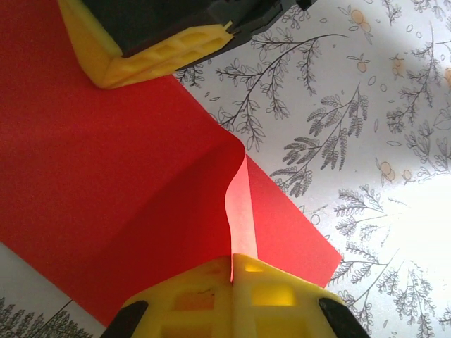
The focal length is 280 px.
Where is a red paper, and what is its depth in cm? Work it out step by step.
Position in the image: (116, 176)
Opposite edges: (50, 280), (195, 101)
Size in the image = √((195 - 50)² + (280 - 101)²) = 230 px
Actual size ≈ 9.8 cm
Distance = focal length × actual size / size in the image = 280 × 9.8 / 230 = 11.9 cm
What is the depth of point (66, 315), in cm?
10.1
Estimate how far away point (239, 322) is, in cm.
5.6
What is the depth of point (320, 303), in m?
0.062
